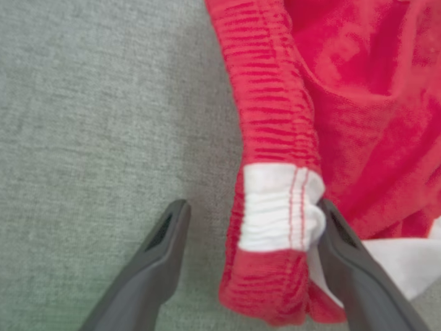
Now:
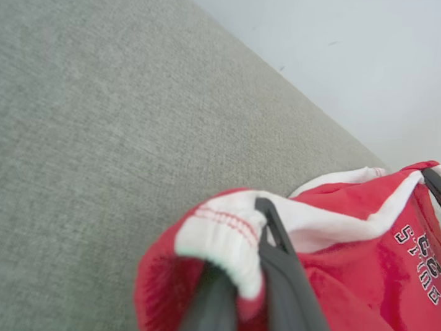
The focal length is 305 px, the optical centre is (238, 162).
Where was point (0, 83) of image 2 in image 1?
out of view
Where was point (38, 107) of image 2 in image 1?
out of view
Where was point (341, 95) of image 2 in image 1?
out of view
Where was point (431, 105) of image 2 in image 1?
out of view
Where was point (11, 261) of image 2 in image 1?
out of view
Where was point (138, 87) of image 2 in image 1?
out of view
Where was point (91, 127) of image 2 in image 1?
out of view
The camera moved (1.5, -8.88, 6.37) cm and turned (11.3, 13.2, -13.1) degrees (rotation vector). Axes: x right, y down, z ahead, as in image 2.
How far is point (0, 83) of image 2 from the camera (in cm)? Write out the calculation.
Same point in image 1: out of view, so can't triangulate
Depth by eye ≈ 10.3 cm
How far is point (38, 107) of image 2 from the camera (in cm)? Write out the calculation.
Same point in image 1: out of view, so can't triangulate
Depth by eye ≈ 10.7 cm
